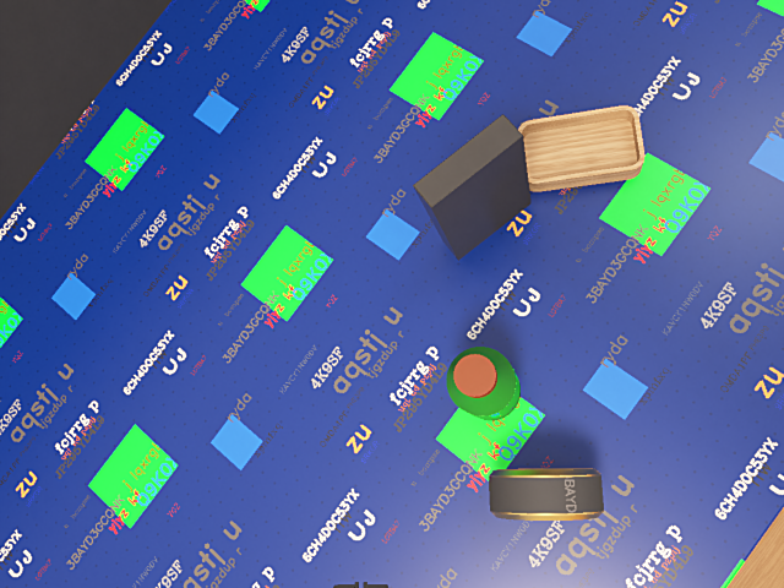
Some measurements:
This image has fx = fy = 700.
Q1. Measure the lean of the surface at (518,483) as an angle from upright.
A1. 66°

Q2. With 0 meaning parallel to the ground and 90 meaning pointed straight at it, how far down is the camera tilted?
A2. 72°

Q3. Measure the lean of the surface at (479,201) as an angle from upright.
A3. 0°

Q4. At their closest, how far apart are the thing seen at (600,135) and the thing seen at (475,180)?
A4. 0.6 cm

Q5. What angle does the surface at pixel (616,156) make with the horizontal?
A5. 0°

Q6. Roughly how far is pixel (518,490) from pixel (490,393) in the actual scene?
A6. 7.3 cm

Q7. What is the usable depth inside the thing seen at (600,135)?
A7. 1.8 cm

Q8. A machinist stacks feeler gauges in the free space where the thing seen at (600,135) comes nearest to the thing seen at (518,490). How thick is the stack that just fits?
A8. 24.3 cm

